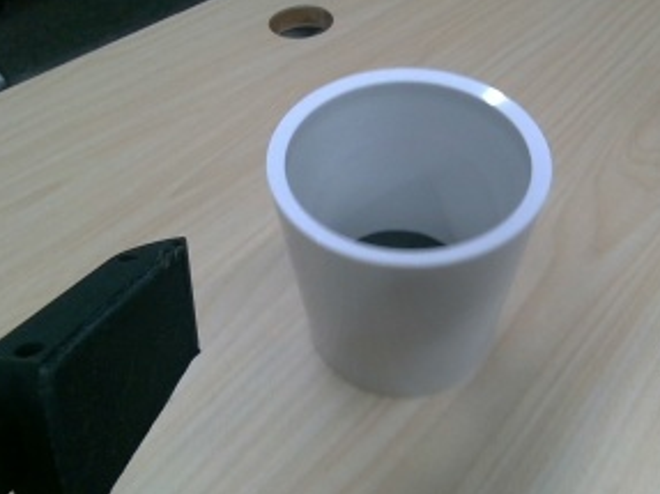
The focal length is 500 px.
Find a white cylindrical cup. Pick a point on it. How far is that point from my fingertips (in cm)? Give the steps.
Where the fingertips would meet: at (431, 260), depth ≈ 11.2 cm
White cylindrical cup: at (408, 152), depth ≈ 19.8 cm
Forward = object depth - fingertip depth = 19.8 - 11.2 = 8.6 cm
Right of the fingertips ≈ -0.1 cm
Down from the fingertips ≈ -3.8 cm
Straight-line distance = √(forward² + right² + down²) = √(8.6² + (-0.1)² + (-3.8)²) = 9.4 cm
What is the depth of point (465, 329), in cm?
16.3
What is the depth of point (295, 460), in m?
0.185
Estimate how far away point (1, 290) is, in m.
0.233
